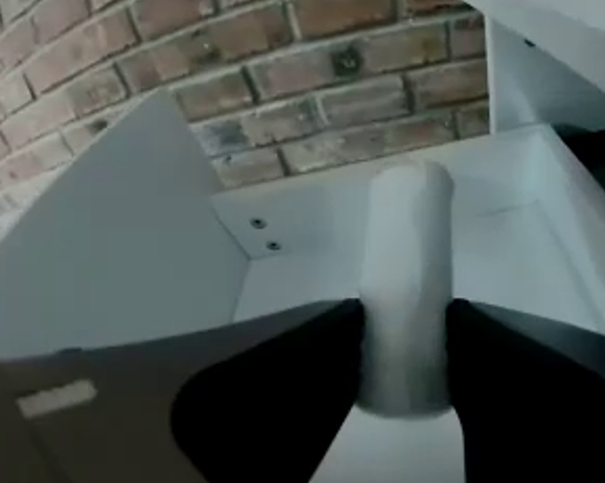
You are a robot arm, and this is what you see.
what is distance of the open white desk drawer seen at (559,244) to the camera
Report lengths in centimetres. 19.3 cm
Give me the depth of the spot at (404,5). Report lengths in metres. 0.260 m
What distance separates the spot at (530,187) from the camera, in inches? 8.7 in
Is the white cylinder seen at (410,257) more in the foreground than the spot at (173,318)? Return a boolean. True
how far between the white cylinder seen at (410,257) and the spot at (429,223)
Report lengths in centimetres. 1.3 cm
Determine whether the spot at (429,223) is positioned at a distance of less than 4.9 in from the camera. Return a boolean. True
